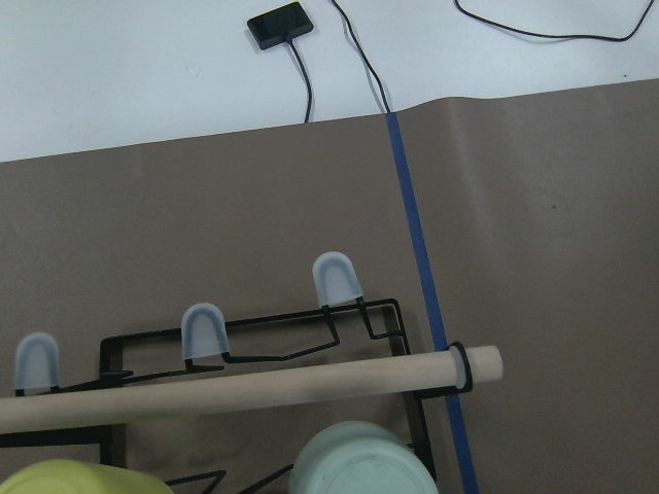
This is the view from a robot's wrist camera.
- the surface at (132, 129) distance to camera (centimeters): 56.8
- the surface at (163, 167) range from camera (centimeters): 43.0
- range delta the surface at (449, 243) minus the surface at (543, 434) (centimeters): 5.2
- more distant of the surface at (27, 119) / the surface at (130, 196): surface at (27, 119)
